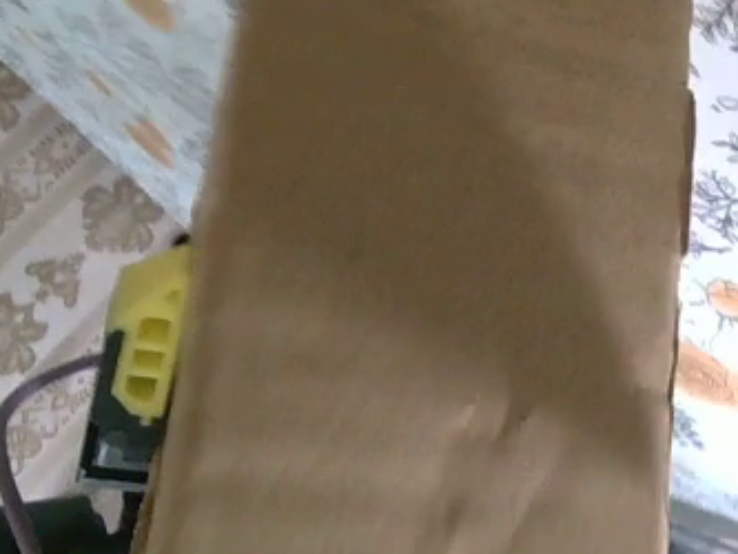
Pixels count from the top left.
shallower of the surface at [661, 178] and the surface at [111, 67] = surface at [661, 178]
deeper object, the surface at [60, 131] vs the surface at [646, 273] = surface at [60, 131]
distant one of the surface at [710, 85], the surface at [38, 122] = surface at [38, 122]
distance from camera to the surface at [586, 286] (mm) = 85
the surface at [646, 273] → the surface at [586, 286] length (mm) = 7
